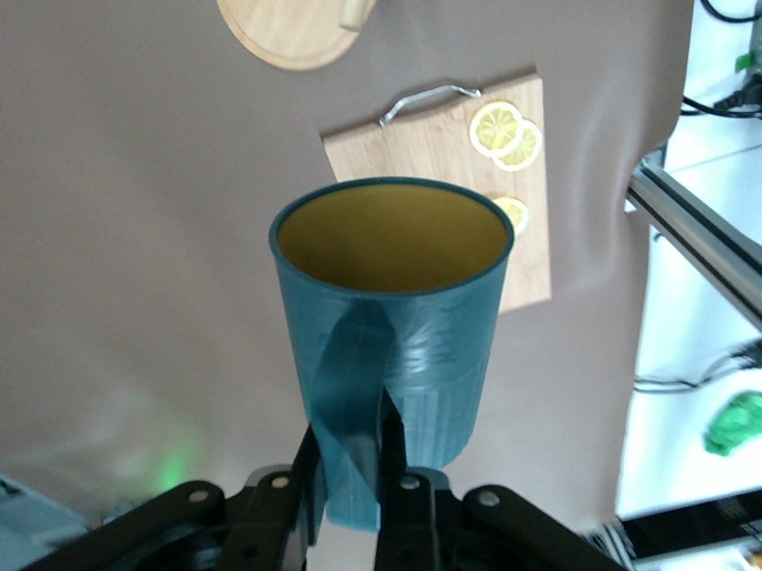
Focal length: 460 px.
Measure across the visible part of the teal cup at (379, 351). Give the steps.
True size ~ 6.8 cm
Edge pixels: (297, 369), (493, 328)
Size in the image = sqrt((493 - 297)**2 + (369 - 328)**2) = 200 px
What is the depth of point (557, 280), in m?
0.680
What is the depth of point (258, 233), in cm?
57.4
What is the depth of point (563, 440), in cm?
101.0
